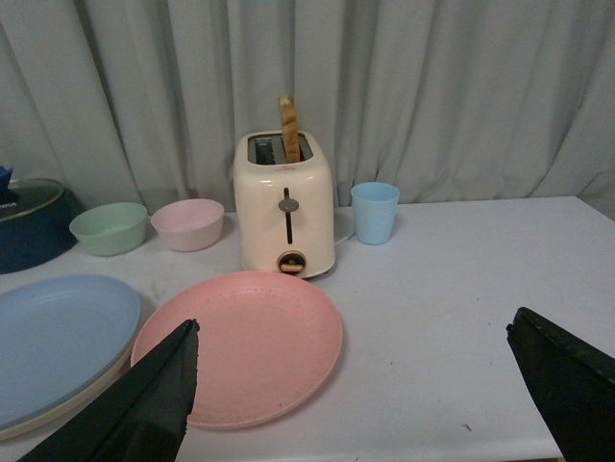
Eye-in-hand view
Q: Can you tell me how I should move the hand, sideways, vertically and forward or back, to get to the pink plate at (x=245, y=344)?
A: left 0.082 m; down 0.265 m; forward 0.249 m
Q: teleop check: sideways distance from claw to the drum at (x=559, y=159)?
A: no drum in view
